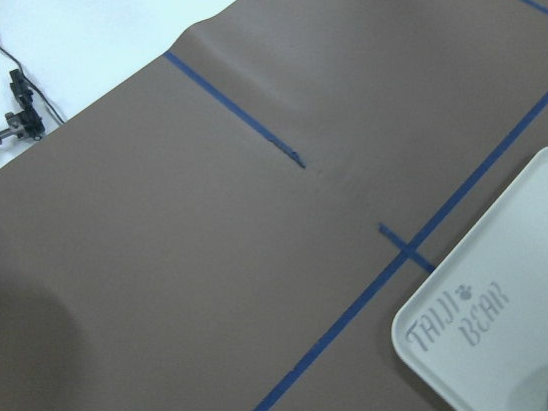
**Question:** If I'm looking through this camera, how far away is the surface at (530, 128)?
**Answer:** 21.3 in from the camera.

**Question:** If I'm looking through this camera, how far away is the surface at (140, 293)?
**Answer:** 18.2 in from the camera.

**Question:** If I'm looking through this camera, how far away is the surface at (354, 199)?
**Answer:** 19.9 in from the camera.

